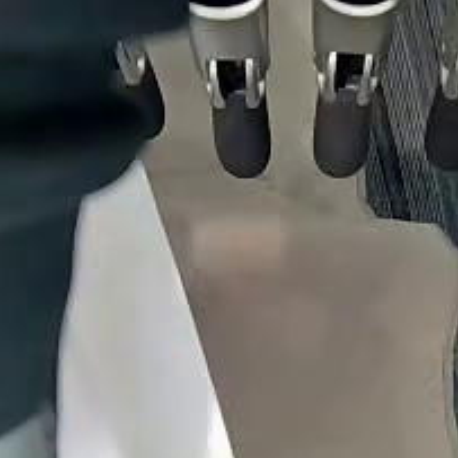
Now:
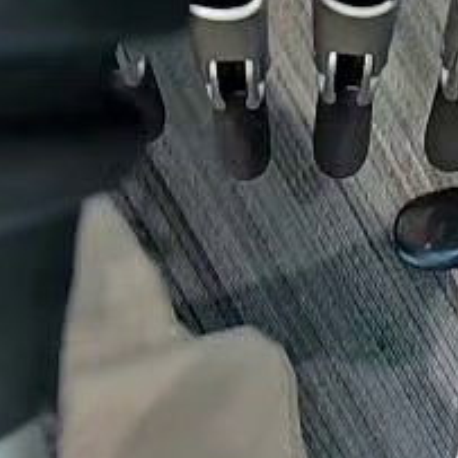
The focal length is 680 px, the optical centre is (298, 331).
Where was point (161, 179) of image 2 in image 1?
hidden
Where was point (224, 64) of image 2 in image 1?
on the gripper
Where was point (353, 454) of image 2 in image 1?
out of view
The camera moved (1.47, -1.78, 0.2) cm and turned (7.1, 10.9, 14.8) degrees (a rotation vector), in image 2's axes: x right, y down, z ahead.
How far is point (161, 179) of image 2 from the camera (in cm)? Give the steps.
In image 1: hidden, so can't triangulate
Estimated depth ≈ 64.6 cm
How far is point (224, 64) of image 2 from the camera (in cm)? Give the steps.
In image 1: it moves with the camera, so can't triangulate
Estimated depth ≈ 15.5 cm
